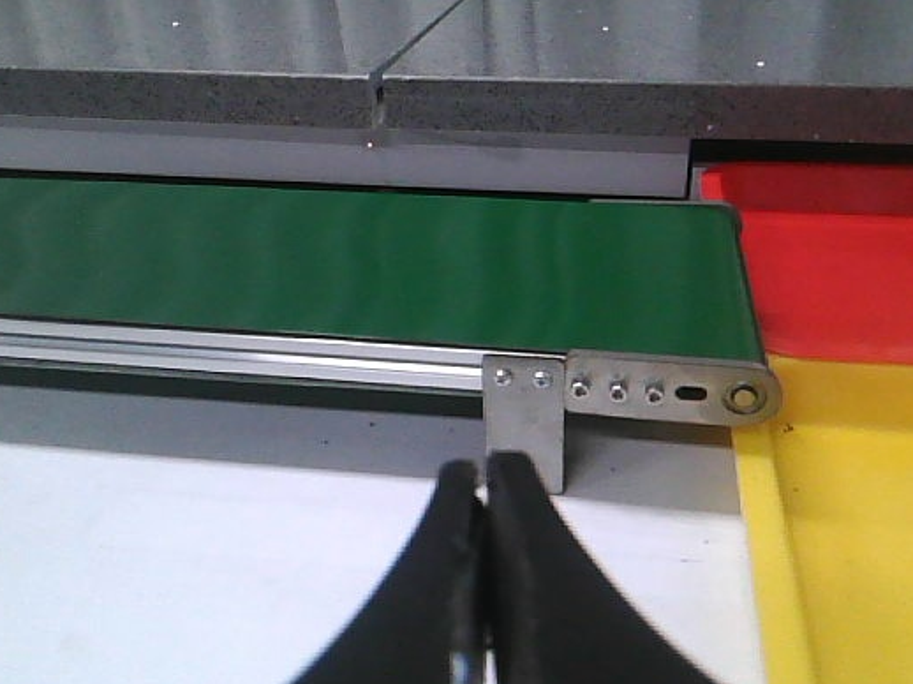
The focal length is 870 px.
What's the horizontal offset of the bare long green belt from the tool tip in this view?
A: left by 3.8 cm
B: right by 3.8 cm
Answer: A: left by 3.8 cm
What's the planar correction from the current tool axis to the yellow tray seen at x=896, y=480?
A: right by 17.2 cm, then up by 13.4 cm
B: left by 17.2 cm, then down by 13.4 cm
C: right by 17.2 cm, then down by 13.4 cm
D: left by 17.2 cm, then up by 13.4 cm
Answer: C: right by 17.2 cm, then down by 13.4 cm
